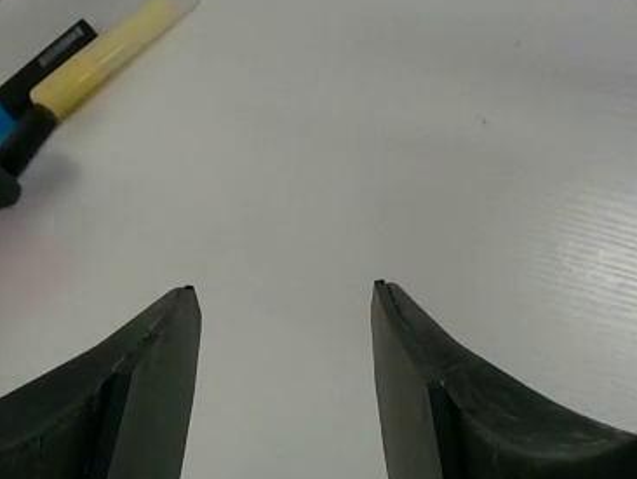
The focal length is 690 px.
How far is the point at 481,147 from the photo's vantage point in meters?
0.318

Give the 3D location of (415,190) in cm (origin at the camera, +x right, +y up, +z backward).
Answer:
(4.5, 2.3, -32.2)

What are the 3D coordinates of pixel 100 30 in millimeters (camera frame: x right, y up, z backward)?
(-137, 131, -423)

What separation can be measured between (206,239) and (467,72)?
0.154 m

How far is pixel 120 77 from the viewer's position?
40.5cm

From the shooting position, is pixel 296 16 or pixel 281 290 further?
pixel 296 16

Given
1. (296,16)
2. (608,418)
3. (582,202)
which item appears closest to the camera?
(608,418)

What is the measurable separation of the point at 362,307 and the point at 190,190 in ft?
0.380

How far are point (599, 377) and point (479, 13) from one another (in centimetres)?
18.1

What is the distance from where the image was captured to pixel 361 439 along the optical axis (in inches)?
11.67

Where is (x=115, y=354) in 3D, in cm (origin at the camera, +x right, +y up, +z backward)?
(-3.0, -1.7, -10.3)

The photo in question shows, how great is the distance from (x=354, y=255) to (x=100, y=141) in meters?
0.173

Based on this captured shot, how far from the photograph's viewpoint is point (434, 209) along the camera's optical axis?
31.6 centimetres

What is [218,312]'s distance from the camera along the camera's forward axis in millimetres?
337

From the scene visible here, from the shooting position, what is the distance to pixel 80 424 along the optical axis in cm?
7.7

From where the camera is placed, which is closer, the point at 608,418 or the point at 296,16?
the point at 608,418

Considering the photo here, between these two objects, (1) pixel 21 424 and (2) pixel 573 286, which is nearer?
(1) pixel 21 424

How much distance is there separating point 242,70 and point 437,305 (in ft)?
0.560

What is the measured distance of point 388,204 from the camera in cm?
32.4

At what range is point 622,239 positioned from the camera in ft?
0.935

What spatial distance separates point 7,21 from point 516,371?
39.3cm

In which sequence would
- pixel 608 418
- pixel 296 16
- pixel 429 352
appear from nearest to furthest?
pixel 429 352 → pixel 608 418 → pixel 296 16

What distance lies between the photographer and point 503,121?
0.318 m
